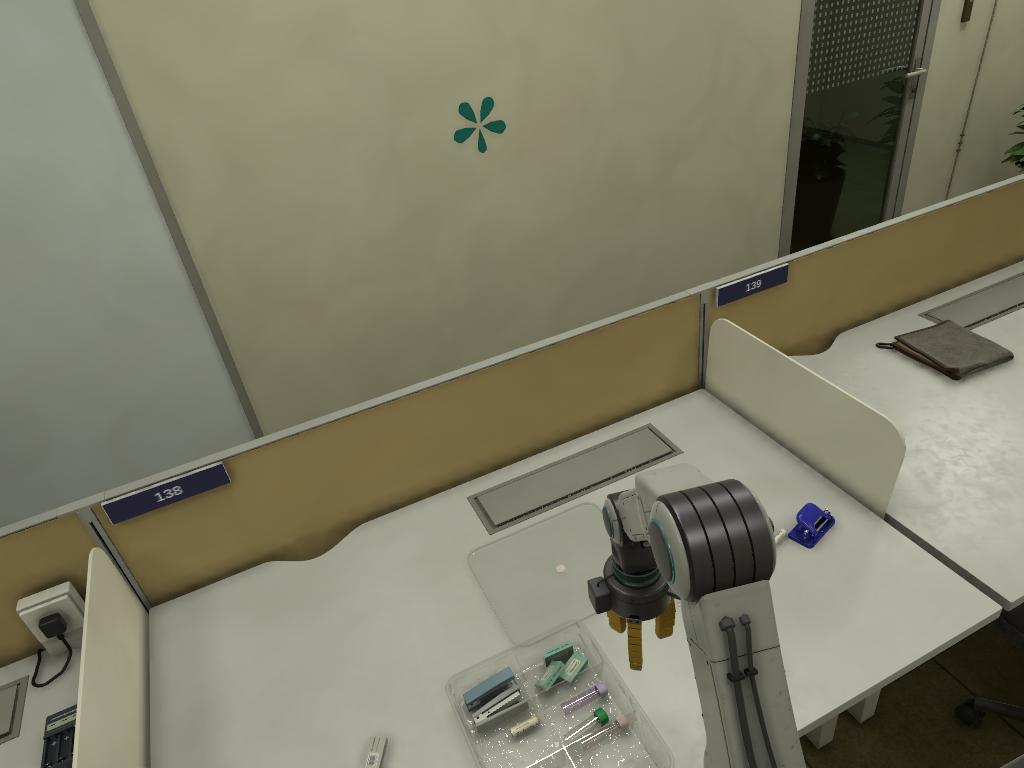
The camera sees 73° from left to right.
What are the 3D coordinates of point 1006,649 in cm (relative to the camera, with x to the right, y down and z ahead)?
(137.0, 73.5, 192.6)

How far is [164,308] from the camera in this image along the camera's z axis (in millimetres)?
2433

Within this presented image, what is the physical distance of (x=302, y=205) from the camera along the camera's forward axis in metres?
2.46

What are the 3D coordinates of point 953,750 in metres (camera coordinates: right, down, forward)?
(1.095, 0.909, 1.725)

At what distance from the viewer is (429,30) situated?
2375mm

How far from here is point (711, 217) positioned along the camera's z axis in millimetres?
3269

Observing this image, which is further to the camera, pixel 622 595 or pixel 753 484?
pixel 753 484

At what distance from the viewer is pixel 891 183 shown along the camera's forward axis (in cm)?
367.9

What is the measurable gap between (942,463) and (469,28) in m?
2.00

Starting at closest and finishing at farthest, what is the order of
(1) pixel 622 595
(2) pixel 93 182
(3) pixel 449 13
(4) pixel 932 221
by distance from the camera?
(1) pixel 622 595 < (4) pixel 932 221 < (2) pixel 93 182 < (3) pixel 449 13

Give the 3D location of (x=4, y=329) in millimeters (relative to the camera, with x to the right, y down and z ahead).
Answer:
(-1646, -177, 2255)

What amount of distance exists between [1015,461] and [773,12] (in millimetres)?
2228

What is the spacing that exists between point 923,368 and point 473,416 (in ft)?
3.86

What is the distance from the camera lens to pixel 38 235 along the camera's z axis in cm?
217.5

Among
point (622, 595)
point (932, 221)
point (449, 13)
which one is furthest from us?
point (449, 13)

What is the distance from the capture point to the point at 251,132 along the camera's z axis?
229.0cm

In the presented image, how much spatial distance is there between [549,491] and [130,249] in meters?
1.68

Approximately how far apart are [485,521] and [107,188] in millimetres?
1665

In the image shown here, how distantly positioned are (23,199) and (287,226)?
776 millimetres

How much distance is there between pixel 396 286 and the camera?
275.8 cm

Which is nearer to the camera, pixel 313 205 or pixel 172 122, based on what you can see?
pixel 172 122

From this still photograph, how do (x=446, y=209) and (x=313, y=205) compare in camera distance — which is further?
(x=446, y=209)

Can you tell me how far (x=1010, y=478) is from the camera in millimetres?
1446
